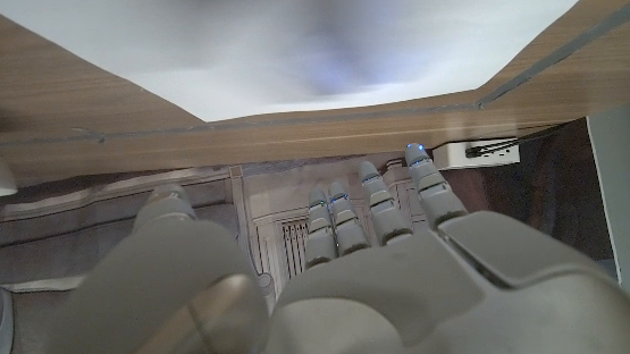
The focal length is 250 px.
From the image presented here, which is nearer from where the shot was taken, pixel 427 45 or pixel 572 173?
pixel 427 45

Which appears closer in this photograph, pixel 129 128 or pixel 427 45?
pixel 427 45

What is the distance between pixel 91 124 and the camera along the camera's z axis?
0.889 feet

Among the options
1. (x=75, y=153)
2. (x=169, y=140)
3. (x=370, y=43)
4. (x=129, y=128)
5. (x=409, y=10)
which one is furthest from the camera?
(x=75, y=153)

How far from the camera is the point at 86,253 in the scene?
22.56 inches

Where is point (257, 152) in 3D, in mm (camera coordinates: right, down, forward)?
(-107, -41, 471)

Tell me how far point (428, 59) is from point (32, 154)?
0.53 meters

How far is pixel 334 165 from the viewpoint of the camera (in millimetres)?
580

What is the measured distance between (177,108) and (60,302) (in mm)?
672

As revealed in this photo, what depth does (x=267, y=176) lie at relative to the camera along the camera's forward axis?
0.58m

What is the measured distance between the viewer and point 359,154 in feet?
1.90

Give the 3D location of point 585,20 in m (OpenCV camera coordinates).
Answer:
(0.162, -0.086, 0.151)

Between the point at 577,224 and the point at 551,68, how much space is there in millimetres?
539

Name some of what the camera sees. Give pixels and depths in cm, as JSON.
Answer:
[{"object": "paper", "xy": [300, 28], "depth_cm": 14.3}]

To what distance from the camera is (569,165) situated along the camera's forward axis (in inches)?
21.54

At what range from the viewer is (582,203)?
0.54m

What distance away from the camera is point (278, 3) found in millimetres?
125

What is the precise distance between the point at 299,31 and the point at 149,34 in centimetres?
8.2
